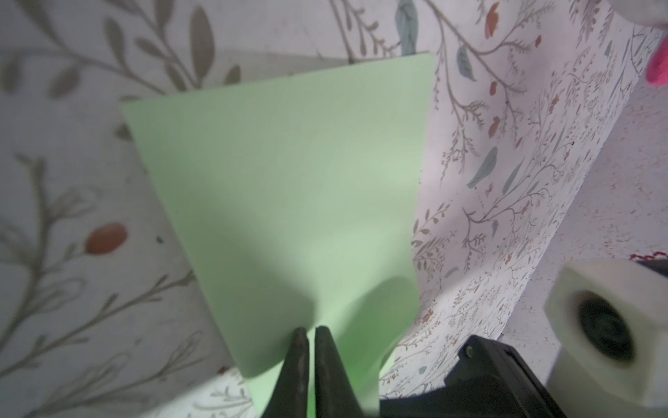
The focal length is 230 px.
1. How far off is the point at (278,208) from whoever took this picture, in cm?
7 centimeters.
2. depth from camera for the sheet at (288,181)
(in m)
0.07 meters.
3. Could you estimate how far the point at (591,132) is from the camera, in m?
0.30 meters.
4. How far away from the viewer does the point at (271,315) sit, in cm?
9 centimeters.
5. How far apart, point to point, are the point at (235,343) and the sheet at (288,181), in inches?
2 inches.
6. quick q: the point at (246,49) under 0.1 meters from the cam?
Yes.
